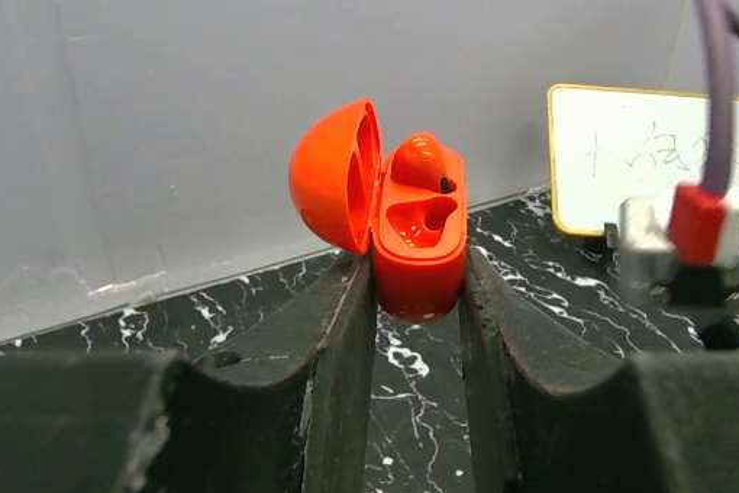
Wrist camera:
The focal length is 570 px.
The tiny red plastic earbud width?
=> 1.3 cm
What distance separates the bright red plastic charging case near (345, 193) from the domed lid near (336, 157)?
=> 0.9 cm
